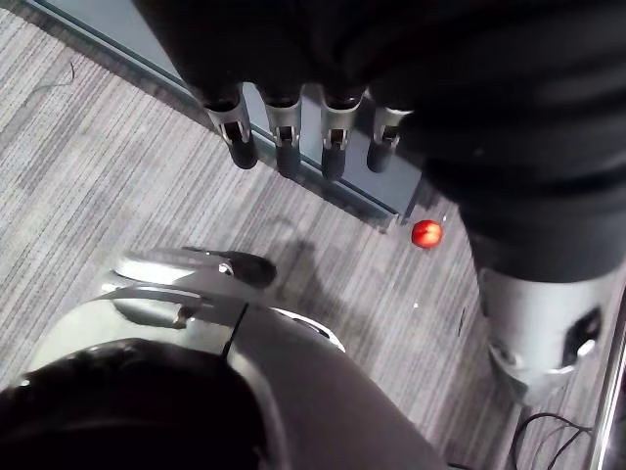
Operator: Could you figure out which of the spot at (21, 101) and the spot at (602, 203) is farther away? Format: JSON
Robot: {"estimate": "spot at (21, 101)"}
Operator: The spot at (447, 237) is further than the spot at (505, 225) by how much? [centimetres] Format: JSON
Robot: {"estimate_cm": 59.4}
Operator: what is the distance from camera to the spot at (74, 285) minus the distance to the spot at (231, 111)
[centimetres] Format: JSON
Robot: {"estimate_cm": 39.1}
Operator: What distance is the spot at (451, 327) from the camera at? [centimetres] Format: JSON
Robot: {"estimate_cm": 65.3}
